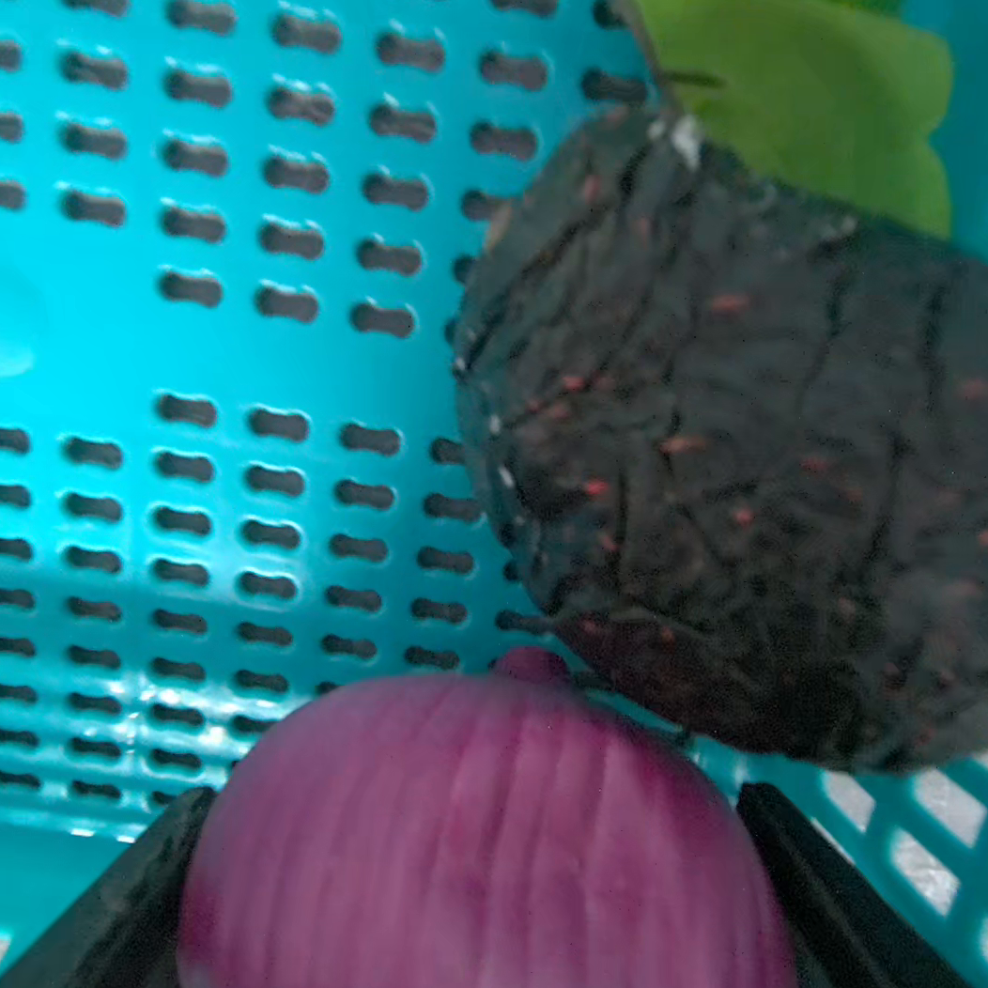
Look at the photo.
Can you confirm the dark round vegetable at [784, 461] lies to the right of the end effector? Return a boolean.
True
Is the separation between the purple onion at [486, 872] and the tool tip below 2cm? Return a boolean.
False
In the robot's wrist image, does the tool tip move up or down to aim at the dark round vegetable at [784, 461]?
Up
